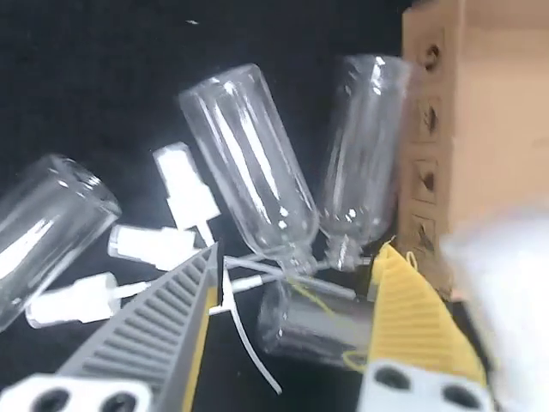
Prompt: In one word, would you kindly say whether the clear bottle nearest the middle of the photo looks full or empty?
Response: Empty

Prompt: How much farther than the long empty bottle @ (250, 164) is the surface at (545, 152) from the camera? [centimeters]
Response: by 6.9 centimetres

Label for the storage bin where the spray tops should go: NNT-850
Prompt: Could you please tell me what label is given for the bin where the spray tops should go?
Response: The bin's label is NNT-850.

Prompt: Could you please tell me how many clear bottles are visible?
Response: Four bottles

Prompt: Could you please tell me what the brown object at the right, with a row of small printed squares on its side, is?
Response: It is a cardboard box.

